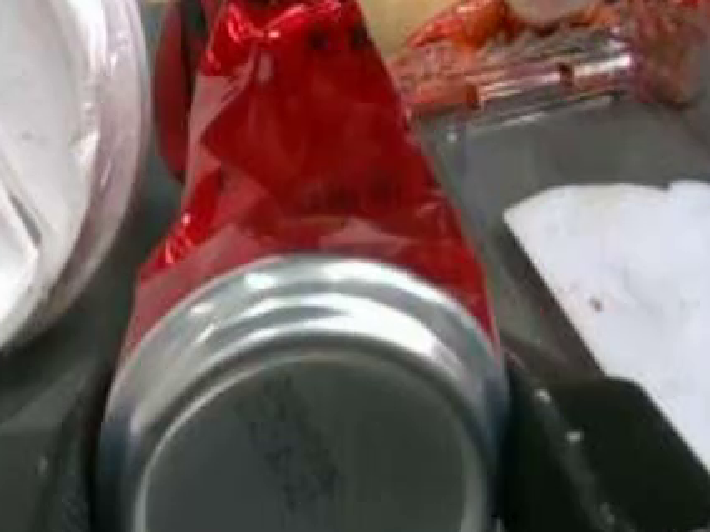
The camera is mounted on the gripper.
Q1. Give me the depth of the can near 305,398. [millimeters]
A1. It's 99 millimeters away.

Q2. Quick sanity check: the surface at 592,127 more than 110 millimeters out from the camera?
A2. yes

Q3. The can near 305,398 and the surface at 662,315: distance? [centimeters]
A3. Approximately 10.9 centimeters.

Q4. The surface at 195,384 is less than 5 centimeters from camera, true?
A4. no

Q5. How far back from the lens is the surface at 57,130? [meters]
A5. 0.159 meters, roughly.

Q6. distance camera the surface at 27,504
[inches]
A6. Estimated at 3.4 inches.

